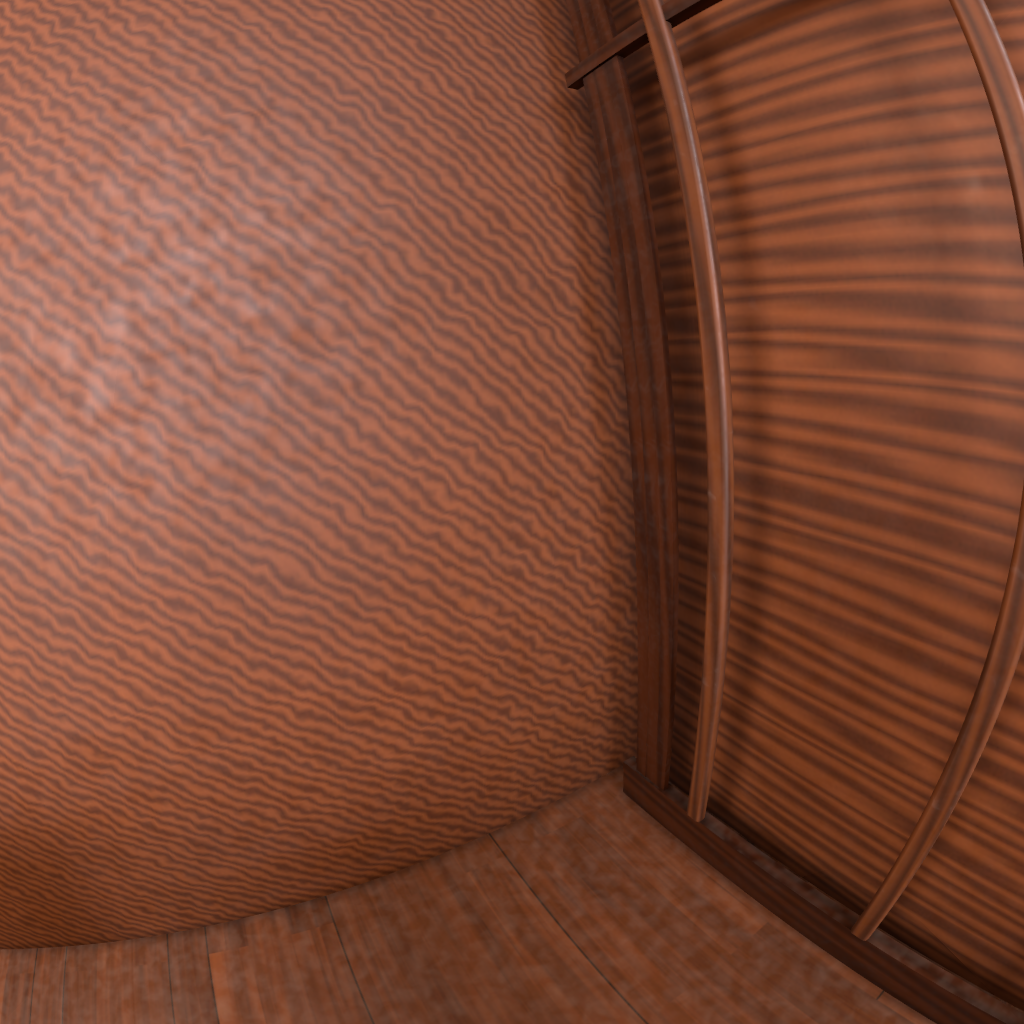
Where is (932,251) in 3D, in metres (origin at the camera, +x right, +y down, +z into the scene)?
(0.623, -0.386, 0.511)

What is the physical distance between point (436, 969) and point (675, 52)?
1.987m

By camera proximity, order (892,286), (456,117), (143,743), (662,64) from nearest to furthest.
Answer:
(892,286), (662,64), (143,743), (456,117)

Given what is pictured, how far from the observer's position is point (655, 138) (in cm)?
89.4

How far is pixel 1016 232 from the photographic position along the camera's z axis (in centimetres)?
38.0

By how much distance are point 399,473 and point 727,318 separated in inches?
28.49

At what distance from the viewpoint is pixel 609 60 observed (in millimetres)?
760

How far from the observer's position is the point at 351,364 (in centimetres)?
91.1

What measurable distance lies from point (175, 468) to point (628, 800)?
1.480 meters

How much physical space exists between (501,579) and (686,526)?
0.450 metres

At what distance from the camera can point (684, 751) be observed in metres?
1.329

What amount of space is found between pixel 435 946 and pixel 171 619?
0.990 meters

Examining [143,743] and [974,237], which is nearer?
[974,237]

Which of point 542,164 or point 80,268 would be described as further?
point 542,164

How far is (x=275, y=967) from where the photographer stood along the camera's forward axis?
837 millimetres

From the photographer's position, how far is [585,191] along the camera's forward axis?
1.069m

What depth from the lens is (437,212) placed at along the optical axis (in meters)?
0.921

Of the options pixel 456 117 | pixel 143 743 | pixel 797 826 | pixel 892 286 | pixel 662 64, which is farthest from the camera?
pixel 797 826

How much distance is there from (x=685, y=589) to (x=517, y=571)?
16.51 inches

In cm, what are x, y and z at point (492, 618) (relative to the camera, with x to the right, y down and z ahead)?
(-4.5, 24.6, 117.1)

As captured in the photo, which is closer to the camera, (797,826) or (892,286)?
(892,286)

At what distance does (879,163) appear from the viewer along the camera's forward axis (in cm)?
52.5

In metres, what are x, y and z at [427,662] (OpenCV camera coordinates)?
(-0.190, 0.338, 1.111)
